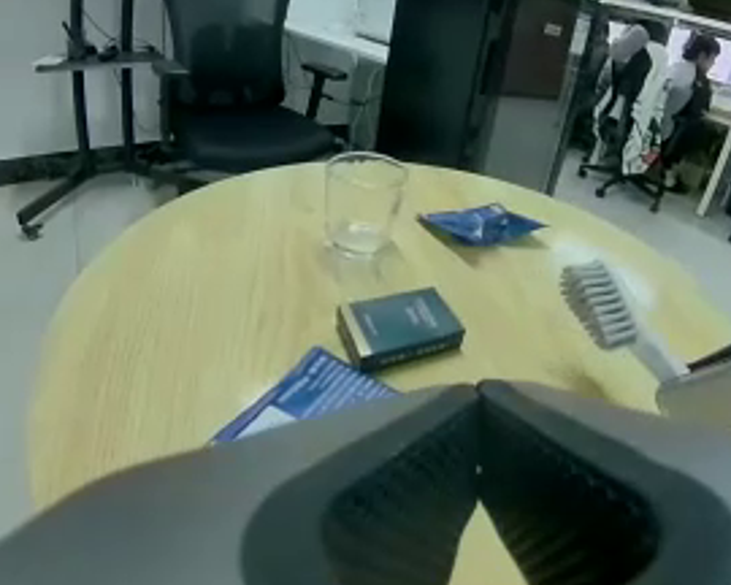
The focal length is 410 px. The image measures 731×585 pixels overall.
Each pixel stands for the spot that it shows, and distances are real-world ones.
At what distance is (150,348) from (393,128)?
50.40 inches

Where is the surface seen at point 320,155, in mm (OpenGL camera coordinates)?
(-240, 659, -1999)

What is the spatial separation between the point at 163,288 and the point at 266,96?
7.302ft

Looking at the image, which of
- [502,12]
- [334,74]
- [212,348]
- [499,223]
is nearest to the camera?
[212,348]

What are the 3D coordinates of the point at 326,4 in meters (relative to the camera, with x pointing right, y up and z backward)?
(-0.481, 2.461, -3.109)

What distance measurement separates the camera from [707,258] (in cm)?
281.9

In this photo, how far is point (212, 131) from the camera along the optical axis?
72.90 inches

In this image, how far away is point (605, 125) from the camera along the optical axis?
3.58 meters

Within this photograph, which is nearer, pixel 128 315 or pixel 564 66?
pixel 128 315

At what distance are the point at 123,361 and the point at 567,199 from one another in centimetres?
397.7

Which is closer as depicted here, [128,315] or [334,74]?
[128,315]

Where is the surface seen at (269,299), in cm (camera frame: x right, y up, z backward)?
(-9.7, -0.8, -43.7)

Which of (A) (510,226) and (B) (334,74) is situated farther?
(B) (334,74)

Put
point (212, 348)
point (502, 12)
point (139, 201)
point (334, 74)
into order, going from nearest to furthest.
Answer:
point (212, 348), point (502, 12), point (334, 74), point (139, 201)

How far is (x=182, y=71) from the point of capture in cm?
147.4

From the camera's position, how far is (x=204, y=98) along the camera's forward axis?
2.13 metres

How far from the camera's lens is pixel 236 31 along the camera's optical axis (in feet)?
6.61

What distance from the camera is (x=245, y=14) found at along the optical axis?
198.9 cm

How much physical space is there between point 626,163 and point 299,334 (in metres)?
3.90

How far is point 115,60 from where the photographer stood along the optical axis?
1967 millimetres

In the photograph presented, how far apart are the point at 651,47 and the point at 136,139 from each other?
431.6cm

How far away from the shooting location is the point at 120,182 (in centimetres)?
284.2

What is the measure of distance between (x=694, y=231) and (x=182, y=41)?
4.46 m
